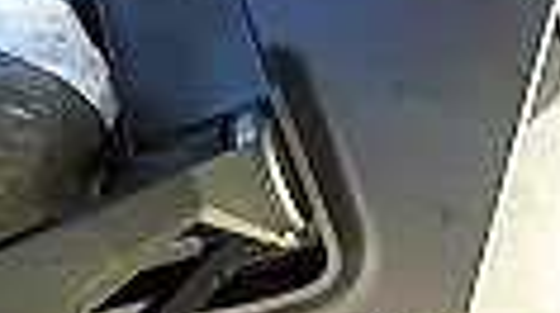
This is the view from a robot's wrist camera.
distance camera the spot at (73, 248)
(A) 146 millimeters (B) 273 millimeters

(A)

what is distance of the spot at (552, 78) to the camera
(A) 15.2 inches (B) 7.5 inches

(A)

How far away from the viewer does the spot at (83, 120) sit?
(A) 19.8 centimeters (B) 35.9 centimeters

(B)

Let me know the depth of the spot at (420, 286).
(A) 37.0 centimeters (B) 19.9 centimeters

(A)

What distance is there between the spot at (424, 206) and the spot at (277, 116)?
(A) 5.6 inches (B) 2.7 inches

(A)

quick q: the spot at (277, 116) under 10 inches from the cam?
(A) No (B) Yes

(A)

